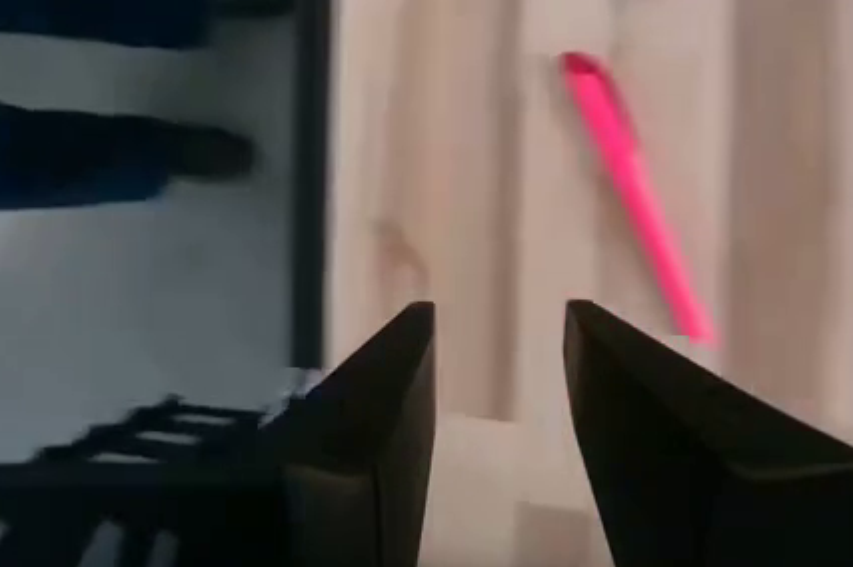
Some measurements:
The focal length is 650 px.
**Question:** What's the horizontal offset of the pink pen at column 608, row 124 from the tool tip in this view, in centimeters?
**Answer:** 6.1 centimeters right.

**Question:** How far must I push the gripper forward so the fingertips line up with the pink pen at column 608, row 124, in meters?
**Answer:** Something like 0.186 meters.

